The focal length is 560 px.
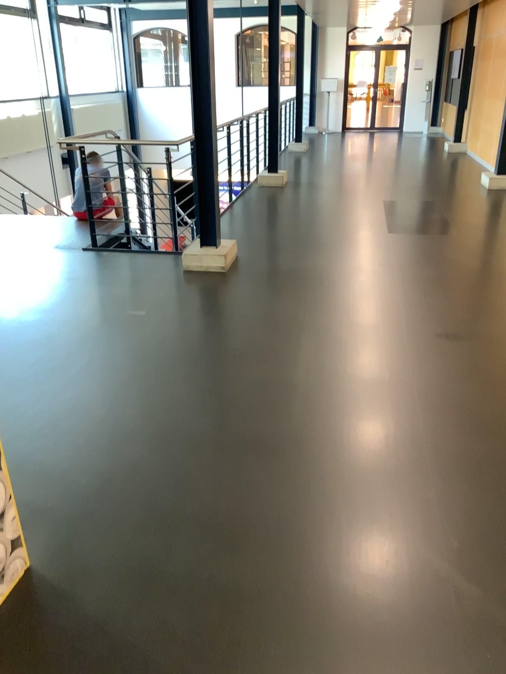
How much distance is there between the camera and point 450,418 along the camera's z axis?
2.67 metres

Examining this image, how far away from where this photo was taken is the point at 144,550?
6.41ft

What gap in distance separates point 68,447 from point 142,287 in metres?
2.06

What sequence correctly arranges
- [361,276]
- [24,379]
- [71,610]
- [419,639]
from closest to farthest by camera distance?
[419,639], [71,610], [24,379], [361,276]

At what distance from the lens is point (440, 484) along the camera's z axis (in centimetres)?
224

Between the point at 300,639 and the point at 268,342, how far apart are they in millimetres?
2001

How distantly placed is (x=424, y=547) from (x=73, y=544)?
122cm

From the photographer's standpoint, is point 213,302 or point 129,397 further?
point 213,302

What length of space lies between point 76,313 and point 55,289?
1.89ft

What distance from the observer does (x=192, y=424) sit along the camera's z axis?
2.66 metres

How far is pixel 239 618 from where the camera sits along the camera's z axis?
5.57ft

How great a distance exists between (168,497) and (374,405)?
1.14 meters

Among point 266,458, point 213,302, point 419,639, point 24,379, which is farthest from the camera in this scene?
point 213,302

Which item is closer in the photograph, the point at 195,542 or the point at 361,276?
the point at 195,542

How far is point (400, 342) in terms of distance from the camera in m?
3.44

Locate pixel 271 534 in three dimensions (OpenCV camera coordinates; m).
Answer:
(0.07, 0.74, 2.02)

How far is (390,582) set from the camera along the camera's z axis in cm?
182

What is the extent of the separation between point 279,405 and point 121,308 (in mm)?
1672

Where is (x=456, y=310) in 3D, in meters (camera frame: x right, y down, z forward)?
(1.40, -0.13, 3.87)

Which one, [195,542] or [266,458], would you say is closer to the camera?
[195,542]

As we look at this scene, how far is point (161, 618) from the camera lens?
5.58 feet

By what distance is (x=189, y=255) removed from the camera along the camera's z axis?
190 inches

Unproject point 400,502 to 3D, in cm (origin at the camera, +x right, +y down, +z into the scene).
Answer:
(57, 66, 215)
